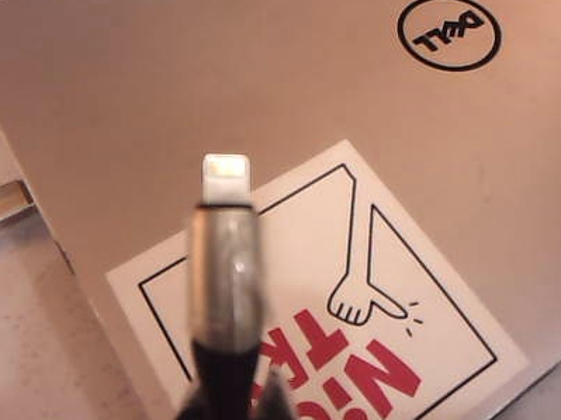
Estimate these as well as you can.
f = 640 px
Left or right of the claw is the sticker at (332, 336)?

Right.

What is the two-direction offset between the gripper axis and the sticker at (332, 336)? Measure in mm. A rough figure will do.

Right by 18 mm; down by 61 mm.

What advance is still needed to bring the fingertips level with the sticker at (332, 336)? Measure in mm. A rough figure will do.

70 mm.

